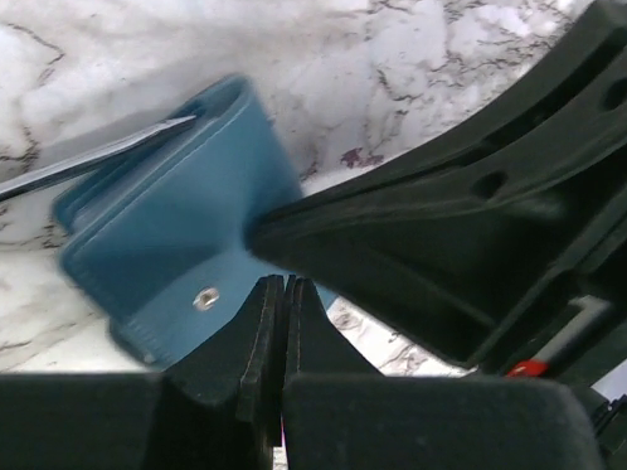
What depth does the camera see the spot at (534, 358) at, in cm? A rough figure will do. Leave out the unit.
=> 14
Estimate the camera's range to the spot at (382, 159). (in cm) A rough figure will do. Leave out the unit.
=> 22
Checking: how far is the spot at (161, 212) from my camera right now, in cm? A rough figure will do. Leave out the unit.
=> 14
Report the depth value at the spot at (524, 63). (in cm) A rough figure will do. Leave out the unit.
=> 25
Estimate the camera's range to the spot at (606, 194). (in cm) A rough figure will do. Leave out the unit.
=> 11
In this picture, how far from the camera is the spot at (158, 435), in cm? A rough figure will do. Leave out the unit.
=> 3
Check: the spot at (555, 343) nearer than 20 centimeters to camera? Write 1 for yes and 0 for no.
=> 1
